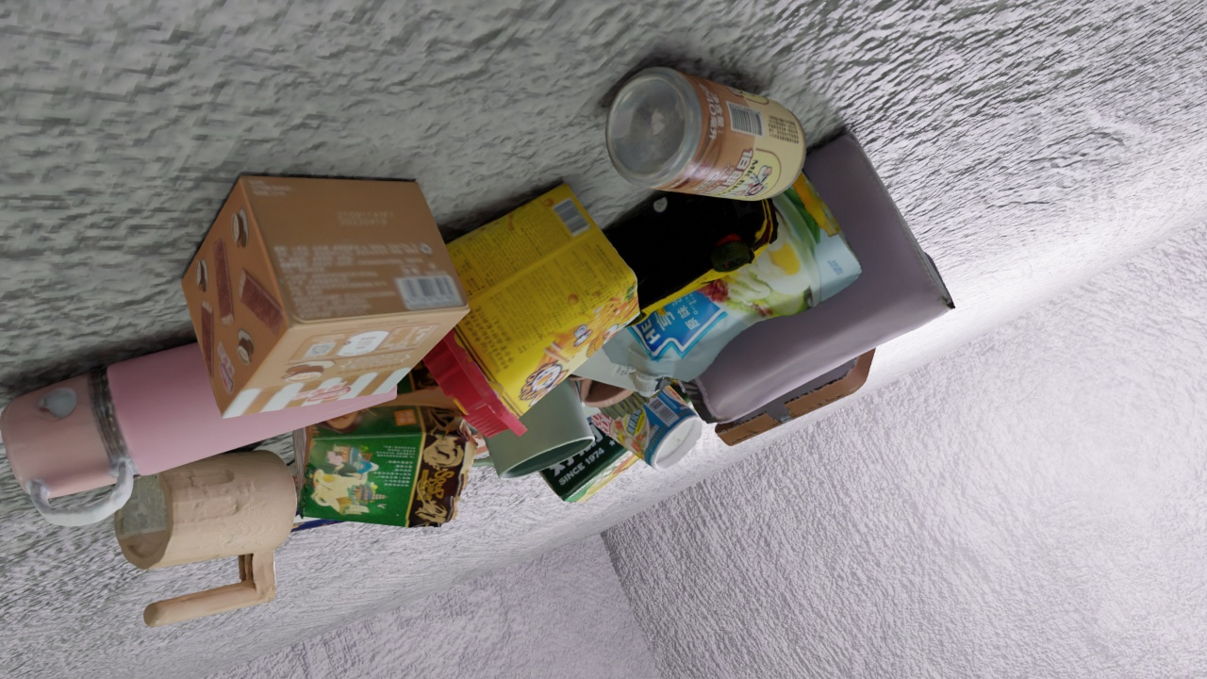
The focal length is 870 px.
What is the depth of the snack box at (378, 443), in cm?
59.6
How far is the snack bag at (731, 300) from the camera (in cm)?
60.8
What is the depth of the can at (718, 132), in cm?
46.1
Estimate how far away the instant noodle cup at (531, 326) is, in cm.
51.7
